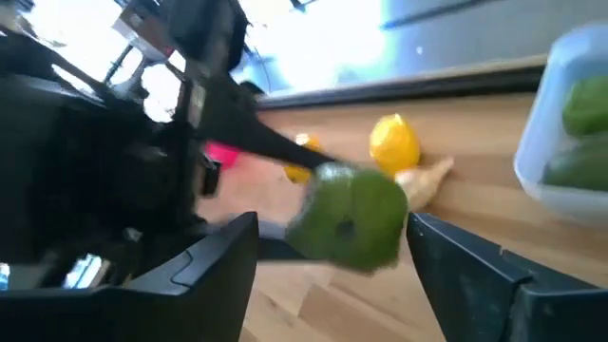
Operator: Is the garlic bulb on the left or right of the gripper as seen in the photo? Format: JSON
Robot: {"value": "right"}
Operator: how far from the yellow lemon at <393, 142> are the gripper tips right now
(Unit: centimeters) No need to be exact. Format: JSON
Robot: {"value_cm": 21}
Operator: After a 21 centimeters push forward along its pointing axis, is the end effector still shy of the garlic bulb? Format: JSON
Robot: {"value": false}
